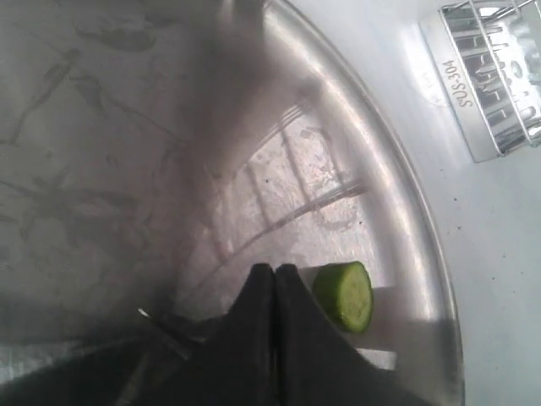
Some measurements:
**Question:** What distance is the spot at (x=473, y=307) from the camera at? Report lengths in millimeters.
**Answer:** 228 mm

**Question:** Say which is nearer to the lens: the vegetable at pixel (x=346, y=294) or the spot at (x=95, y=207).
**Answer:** the spot at (x=95, y=207)

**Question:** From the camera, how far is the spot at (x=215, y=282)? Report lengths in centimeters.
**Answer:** 14.3 cm

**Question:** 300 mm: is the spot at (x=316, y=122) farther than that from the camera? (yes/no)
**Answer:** no

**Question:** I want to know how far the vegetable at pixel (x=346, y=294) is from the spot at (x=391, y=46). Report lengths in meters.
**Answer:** 0.161 m

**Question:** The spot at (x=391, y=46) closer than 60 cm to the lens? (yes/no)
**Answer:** yes

